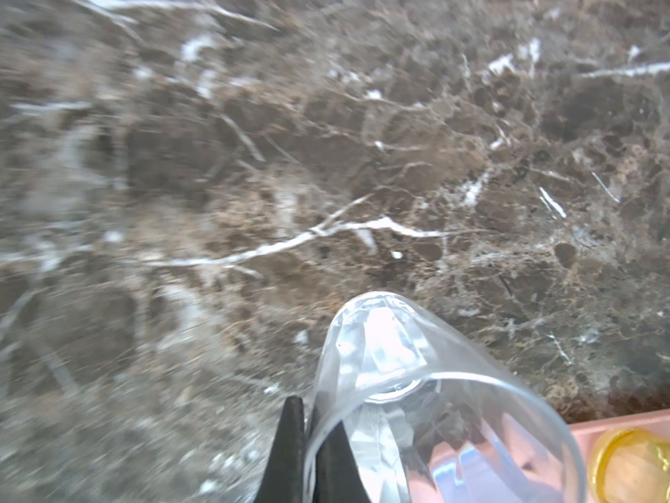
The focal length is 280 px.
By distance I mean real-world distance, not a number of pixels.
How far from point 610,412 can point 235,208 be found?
291 mm

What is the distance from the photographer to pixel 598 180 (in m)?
0.223

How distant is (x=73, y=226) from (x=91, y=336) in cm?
6.8

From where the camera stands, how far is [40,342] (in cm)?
16.3

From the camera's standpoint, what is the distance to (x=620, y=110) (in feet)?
0.748

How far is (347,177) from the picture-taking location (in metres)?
0.197

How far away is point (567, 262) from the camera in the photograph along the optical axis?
0.708 feet

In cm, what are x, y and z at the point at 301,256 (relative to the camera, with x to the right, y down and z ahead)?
(-2.4, 0.3, 18.9)

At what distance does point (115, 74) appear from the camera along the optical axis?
17.8 cm

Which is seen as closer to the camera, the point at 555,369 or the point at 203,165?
the point at 203,165

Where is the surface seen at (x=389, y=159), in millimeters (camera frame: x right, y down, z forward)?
(37, -60, 202)

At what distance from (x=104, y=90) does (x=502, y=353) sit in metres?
0.318

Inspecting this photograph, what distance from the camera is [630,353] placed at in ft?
0.717

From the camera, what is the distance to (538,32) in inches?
8.76

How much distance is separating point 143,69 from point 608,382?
1.244 feet

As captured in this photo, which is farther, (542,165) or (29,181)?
(542,165)
